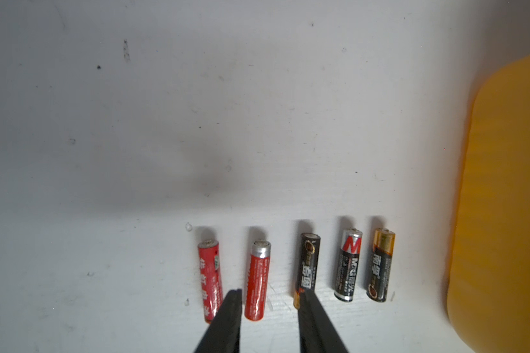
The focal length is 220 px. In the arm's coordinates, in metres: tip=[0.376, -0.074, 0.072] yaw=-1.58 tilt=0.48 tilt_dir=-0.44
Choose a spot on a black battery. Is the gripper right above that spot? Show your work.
Black battery: at (307, 267)
Where the gripper would land: (257, 256)
Error right in the picture ≈ 0.035 m
Error up in the picture ≈ -0.009 m
Picture right, in the arm's axes = (cos(yaw), sin(yaw)) = (cos(-1.58), sin(-1.58)) = (-0.009, -1.000)
Picture up, in the arm's axes = (-sin(yaw), cos(yaw)) = (1.000, -0.009)
Move = error right × picture right + error up × picture up = 0.035 × (-0.009, -1.000) + (-0.009) × (1.000, -0.009) = (-0.009, -0.035) m
Target = tip + move = (0.376, -0.074) + (-0.009, -0.035) = (0.367, -0.109) m
Length of the move = √((-0.009)² + (-0.035)²) = 0.036 m
Lined up (within 0.02 m)? 0.036 ≥ 0.02, so no
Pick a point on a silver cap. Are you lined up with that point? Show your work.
Silver cap: at (261, 249)
Where the gripper would land: (257, 256)
Error right in the picture ≈ 0.003 m
Error up in the picture ≈ 0.004 m
Picture right, in the arm's axes = (cos(yaw), sin(yaw)) = (cos(-1.58), sin(-1.58)) = (-0.009, -1.000)
Picture up, in the arm's axes = (-sin(yaw), cos(yaw)) = (1.000, -0.009)
Move = error right × picture right + error up × picture up = 0.003 × (-0.009, -1.000) + 0.004 × (1.000, -0.009) = (0.004, -0.003) m
Target = tip + move = (0.376, -0.074) + (0.004, -0.003) = (0.380, -0.077) m
Length of the move = √(0.004² + (-0.003)²) = 0.005 m
Lined up (within 0.02 m)? 0.005 < 0.02, so yes
